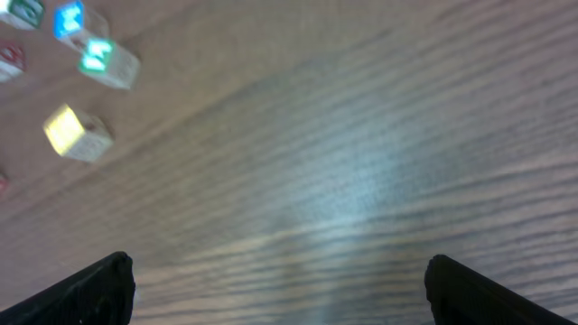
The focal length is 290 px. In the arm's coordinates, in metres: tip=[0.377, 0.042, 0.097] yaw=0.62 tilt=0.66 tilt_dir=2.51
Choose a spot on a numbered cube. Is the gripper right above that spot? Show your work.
Numbered cube: at (77, 134)
Going straight down, the gripper lands at: (324, 244)
Offset right in the image ≈ -0.190 m
Offset up in the image ≈ 0.082 m
Image right, in the arm's axes = (cos(yaw), sin(yaw)) = (cos(0.62), sin(0.62)) = (0.814, 0.581)
Image up, in the arm's axes = (-sin(yaw), cos(yaw)) = (-0.581, 0.814)
Move = offset right × image right + offset up × image up = -0.190 × (0.814, 0.581) + 0.082 × (-0.581, 0.814) = (-0.202, -0.044) m
Target = tip + move = (0.377, 0.042) + (-0.202, -0.044) = (0.175, -0.002) m
Distance to move = √((-0.202)² + (-0.044)²) = 0.207 m
Lined up (within 0.02 m)? 0.207 ≥ 0.02, so no
